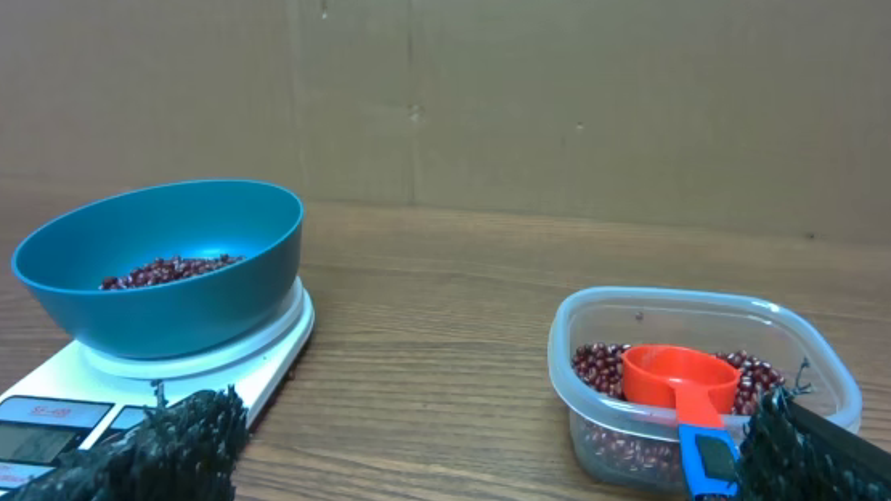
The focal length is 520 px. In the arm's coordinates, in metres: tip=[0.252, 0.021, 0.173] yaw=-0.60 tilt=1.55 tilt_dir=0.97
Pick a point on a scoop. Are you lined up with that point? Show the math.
Scoop: at (700, 394)
Where the gripper would land if it went straight down: below the image
Gap right in the image ~ 0.104 m
Gap up in the image ~ 0.127 m
Image right, in the arm's axes = (cos(yaw), sin(yaw)) = (cos(-0.60), sin(-0.60)) = (0.825, -0.565)
Image up, in the arm's axes = (-sin(yaw), cos(yaw)) = (0.565, 0.825)
Move = gap right * image right + gap up * image up = 0.104 * (0.825, -0.565) + 0.127 * (0.565, 0.825) = (0.158, 0.046) m
Goal = tip + move = (0.252, 0.021) + (0.158, 0.046) = (0.410, 0.067) m
Length of the move = sqrt(0.158**2 + 0.046**2) = 0.165 m
Lined up (within 0.02 m)? 0.165 >= 0.02, so no
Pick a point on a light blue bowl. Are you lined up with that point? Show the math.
Light blue bowl: at (193, 217)
Where the gripper would land if it went straight down: below the image
Gap right in the image ~ -0.245 m
Gap up in the image ~ 0.311 m
Image right, in the arm's axes = (cos(yaw), sin(yaw)) = (cos(-0.60), sin(-0.60)) = (0.825, -0.565)
Image up, in the arm's axes = (-sin(yaw), cos(yaw)) = (0.565, 0.825)
Move = gap right * image right + gap up * image up = -0.245 * (0.825, -0.565) + 0.311 * (0.565, 0.825) = (-0.026, 0.395) m
Goal = tip + move = (0.252, 0.021) + (-0.026, 0.395) = (0.226, 0.416) m
Length of the move = sqrt((-0.026)**2 + 0.395**2) = 0.396 m
Lined up (within 0.02 m)? 0.396 >= 0.02, so no
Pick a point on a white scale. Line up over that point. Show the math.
White scale: at (69, 408)
Where the gripper would land if it went straight down: below the image
Gap right in the image ~ -0.251 m
Gap up in the image ~ 0.159 m
Image right, in the arm's axes = (cos(yaw), sin(yaw)) = (cos(-0.60), sin(-0.60)) = (0.825, -0.565)
Image up, in the arm's axes = (-sin(yaw), cos(yaw)) = (0.565, 0.825)
Move = gap right * image right + gap up * image up = -0.251 * (0.825, -0.565) + 0.159 * (0.565, 0.825) = (-0.117, 0.273) m
Goal = tip + move = (0.252, 0.021) + (-0.117, 0.273) = (0.135, 0.294) m
Length of the move = sqrt((-0.117)**2 + 0.273**2) = 0.297 m
Lined up before moving (within 0.02 m)? 0.297 >= 0.02, so no
